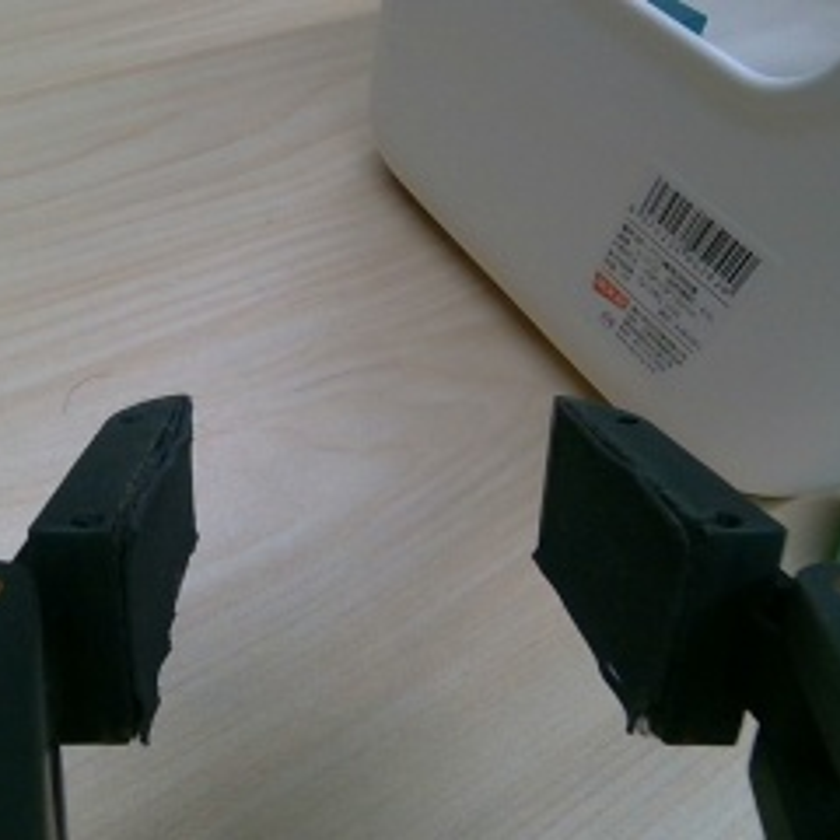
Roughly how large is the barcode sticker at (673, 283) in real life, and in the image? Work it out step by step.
Real size ≈ 2.6 cm
Edges: (614, 237), (722, 321)
Size in the image = √((722 - 614)² + (321 - 237)²) = 137 px
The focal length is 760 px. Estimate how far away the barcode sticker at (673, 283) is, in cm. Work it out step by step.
Distance = focal length · real size / size in the image = 760 · 2.6 / 137 = 14.4 cm
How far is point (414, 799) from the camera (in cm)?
13.5
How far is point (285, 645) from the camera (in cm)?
14.9
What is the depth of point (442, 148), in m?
0.192
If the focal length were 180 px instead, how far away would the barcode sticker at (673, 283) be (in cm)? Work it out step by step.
Distance = focal length · real size / size in the image = 180 · 2.6 / 137 = 3.4 cm
